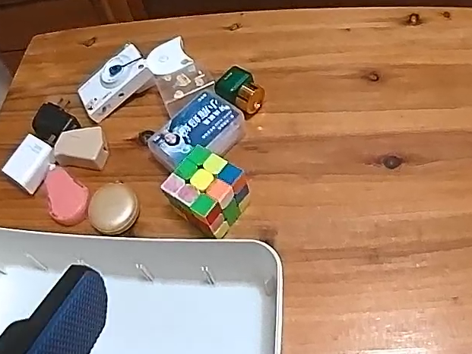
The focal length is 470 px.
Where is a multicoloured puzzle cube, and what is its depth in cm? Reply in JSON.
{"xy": [209, 191], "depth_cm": 38.6}
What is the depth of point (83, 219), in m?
0.431
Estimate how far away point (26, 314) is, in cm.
37.1
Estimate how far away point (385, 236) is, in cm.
41.0
